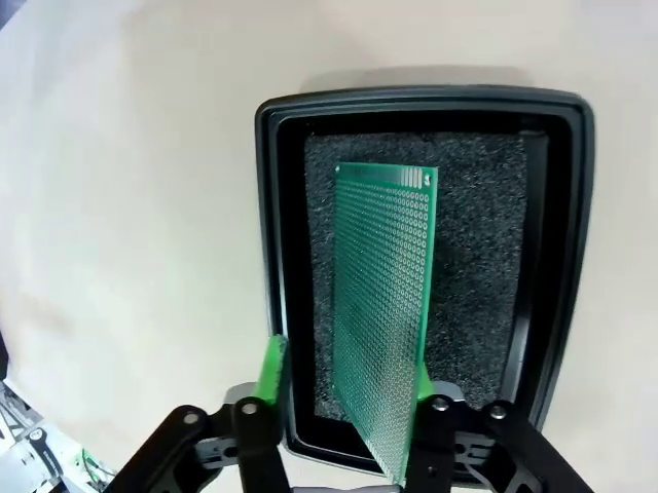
[INFO] more distant of the PCB seen at 380,309 / the point at 409,406: The PCB seen at 380,309.
[INFO] depth gap the point at 79,267 vs the point at 137,80: 2.8 in.
[INFO] camera distance the point at 109,43 minus the point at 262,404: 4.2 in.
[INFO] distance camera to the point at 46,49: 9.5 in.
[INFO] true distance the PCB seen at 380,309 to the point at 79,267: 11.2 in.
[INFO] the point at 255,58 to the point at 46,49 straight line: 10.4 in.
[INFO] point-to-point distance the point at 409,406–the point at 137,80: 9.7 in.
